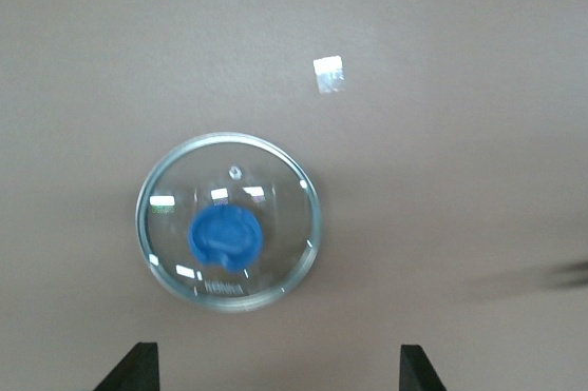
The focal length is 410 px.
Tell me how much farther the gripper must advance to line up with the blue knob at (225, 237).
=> About 18.4cm
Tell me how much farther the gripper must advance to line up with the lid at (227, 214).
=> About 18.7cm
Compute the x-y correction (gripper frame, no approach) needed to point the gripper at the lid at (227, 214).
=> Left: 5.8cm, then up: 3.2cm
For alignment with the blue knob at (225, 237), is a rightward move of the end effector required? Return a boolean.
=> False
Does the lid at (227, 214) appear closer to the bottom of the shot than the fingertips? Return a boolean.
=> False
